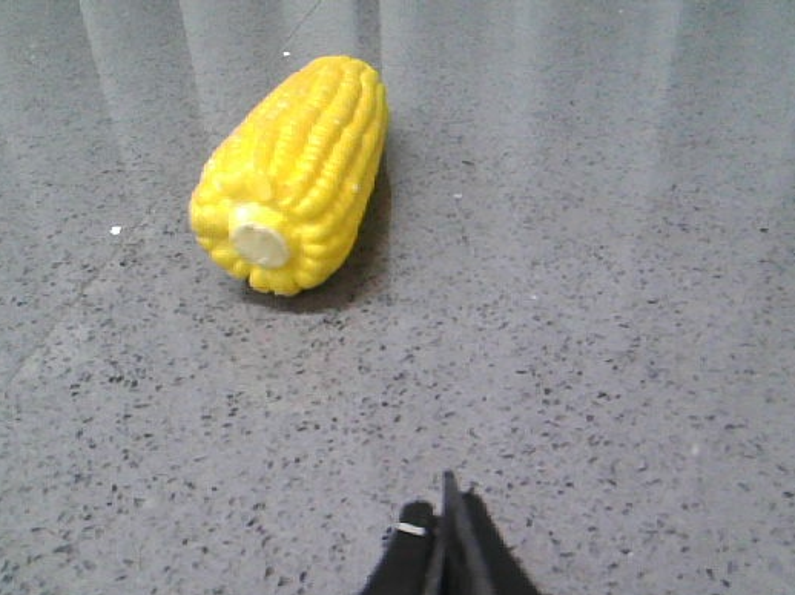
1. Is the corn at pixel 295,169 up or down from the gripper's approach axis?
up
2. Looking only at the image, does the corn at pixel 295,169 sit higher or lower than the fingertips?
higher
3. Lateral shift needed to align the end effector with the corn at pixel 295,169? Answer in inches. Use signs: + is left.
1.8
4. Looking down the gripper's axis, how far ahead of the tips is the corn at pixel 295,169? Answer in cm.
13.1
